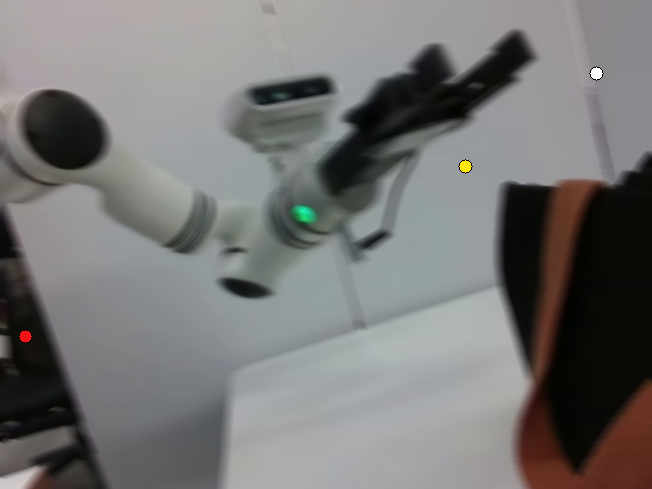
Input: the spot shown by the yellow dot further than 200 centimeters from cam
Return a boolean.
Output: false
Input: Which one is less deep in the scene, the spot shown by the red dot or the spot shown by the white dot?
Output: The spot shown by the white dot, it seems.
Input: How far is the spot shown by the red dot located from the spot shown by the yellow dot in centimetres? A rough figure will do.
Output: About 164 centimeters, straight-line.
